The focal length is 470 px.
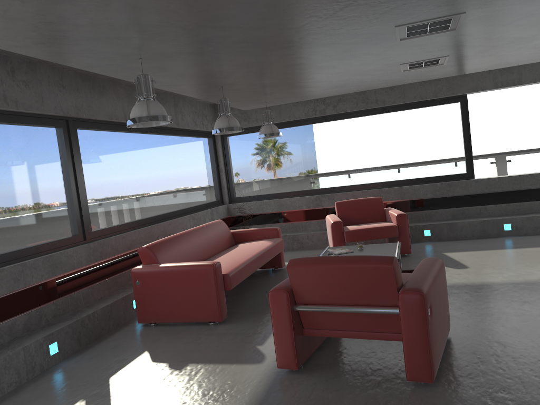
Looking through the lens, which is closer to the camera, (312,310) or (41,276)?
(312,310)

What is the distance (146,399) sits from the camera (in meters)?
3.44

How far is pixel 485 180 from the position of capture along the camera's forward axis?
8113 millimetres

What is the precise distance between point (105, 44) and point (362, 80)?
13.0ft

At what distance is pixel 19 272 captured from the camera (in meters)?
4.49

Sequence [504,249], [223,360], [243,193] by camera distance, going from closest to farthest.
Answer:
[223,360]
[504,249]
[243,193]

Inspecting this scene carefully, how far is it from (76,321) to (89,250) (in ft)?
3.30

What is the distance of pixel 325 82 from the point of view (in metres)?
6.26

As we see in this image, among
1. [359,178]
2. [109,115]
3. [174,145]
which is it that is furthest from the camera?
[359,178]

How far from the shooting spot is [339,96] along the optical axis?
8.69 m

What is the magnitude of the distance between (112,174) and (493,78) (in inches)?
251

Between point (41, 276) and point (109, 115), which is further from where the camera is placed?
point (109, 115)

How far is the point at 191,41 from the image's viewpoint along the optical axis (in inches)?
145

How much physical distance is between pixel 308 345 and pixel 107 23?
278 cm

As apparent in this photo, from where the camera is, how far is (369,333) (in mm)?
3417

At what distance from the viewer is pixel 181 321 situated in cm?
506

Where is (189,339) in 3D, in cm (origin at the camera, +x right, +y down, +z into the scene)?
(-80, 136, 463)

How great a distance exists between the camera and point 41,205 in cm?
503

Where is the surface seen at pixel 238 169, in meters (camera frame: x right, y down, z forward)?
(-0.66, -0.69, 9.62)

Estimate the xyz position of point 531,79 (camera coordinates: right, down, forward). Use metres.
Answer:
(4.34, -2.03, 7.75)

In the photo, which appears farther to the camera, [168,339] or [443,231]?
[443,231]

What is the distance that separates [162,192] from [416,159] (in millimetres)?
4596

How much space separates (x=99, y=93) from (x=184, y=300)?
113 inches
